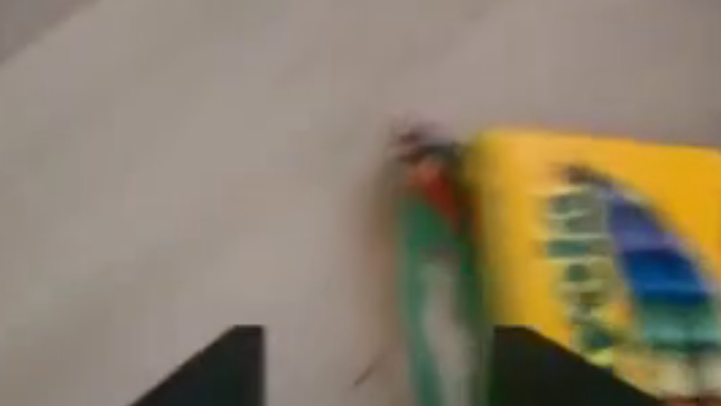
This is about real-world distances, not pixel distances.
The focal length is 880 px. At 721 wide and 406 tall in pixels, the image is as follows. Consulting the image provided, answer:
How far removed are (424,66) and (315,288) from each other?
5.0 cm

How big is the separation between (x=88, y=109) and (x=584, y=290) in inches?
3.25

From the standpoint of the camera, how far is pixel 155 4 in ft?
0.50

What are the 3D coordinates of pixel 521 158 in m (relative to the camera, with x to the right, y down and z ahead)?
(0.026, -0.007, 0.144)

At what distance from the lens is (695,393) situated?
0.13 meters

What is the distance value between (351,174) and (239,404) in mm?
71

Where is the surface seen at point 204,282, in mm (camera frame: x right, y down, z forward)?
(-24, 12, 131)

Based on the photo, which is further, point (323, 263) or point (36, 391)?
point (323, 263)

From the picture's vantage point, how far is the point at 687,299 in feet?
0.46

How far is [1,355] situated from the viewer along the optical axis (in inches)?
4.62

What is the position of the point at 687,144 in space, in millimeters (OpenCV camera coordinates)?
(62, -11, 172)

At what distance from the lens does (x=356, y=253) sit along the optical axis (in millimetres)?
141

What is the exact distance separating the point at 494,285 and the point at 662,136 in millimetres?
58

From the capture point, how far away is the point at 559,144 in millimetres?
148

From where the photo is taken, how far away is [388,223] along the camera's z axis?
0.477 ft

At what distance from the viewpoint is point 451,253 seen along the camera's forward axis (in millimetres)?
143

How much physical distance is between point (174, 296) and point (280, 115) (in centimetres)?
3.8

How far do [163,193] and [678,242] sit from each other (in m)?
0.08

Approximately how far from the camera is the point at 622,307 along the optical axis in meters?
0.14
